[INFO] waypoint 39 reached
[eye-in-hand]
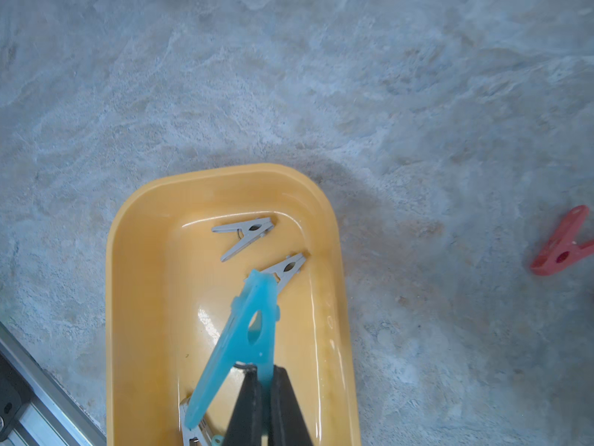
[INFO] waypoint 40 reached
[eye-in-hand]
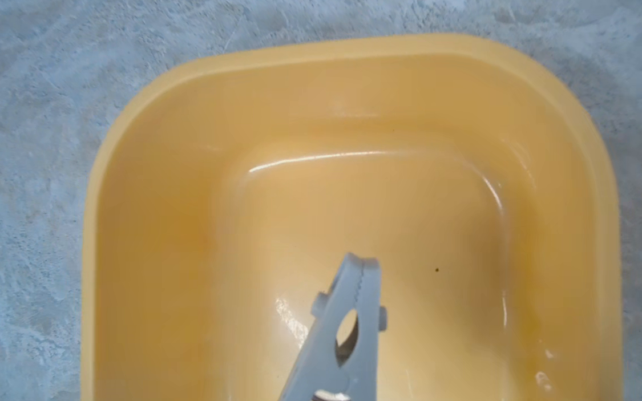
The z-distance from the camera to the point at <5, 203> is twenty-four centimetres.
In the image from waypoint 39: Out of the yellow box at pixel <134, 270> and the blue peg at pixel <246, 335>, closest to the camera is the blue peg.
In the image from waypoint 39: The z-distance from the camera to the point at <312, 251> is twenty-two centimetres.
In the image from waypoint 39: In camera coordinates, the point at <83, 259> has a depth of twenty-three centimetres.
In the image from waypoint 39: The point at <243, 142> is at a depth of twenty-five centimetres.
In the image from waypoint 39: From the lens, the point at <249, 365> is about ten centimetres away.
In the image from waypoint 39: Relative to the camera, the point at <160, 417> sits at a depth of nineteen centimetres.
